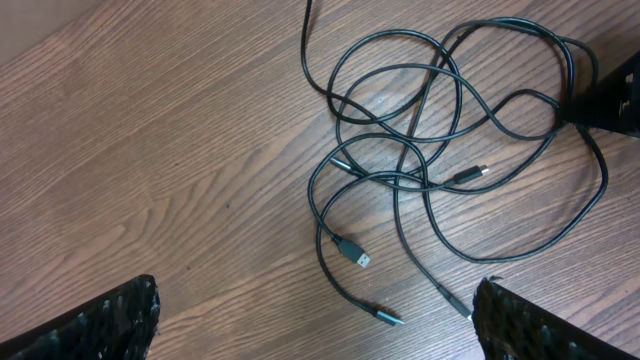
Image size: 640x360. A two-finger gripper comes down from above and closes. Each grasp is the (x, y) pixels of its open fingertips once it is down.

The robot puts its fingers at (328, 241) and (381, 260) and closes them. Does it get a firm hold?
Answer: No

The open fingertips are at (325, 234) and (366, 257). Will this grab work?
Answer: No

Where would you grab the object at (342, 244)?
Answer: [[336, 270], [369, 231]]

